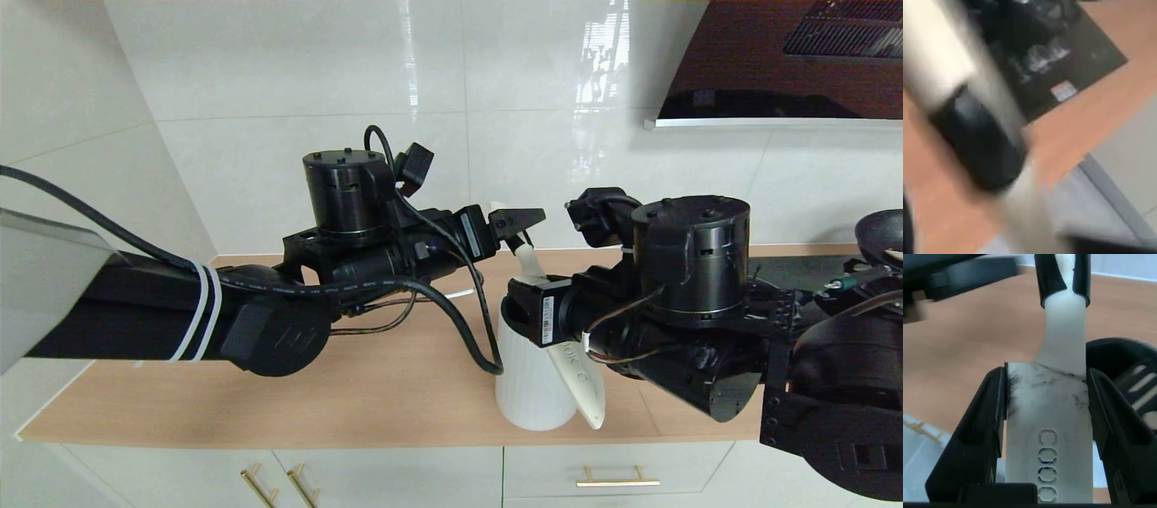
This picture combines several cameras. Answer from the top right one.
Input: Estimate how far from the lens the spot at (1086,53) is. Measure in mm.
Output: 1096
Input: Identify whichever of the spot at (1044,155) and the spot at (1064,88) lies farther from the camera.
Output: spot at (1064,88)
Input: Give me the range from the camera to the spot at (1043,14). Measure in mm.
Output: 901
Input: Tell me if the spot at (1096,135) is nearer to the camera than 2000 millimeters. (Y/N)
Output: Y
